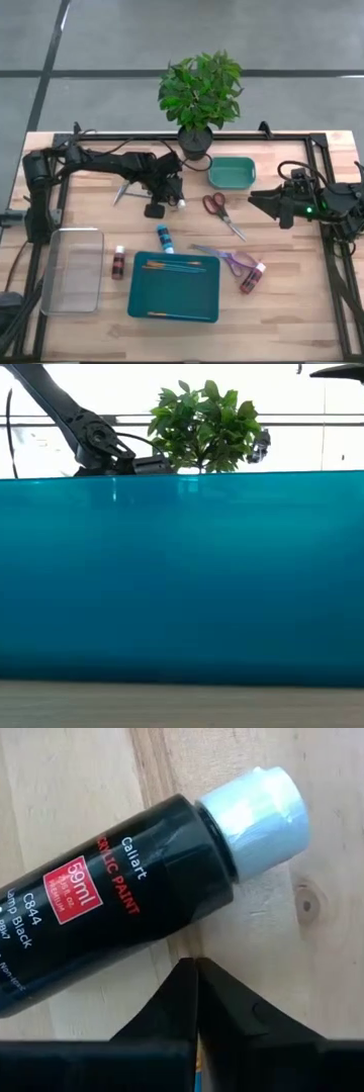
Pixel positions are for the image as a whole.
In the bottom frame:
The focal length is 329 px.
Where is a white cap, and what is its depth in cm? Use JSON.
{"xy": [259, 813], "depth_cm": 7.4}
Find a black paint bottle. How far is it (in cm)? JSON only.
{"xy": [93, 910], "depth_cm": 6.9}
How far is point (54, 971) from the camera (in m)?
0.072
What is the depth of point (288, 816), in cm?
7.4
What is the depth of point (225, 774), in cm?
10.0
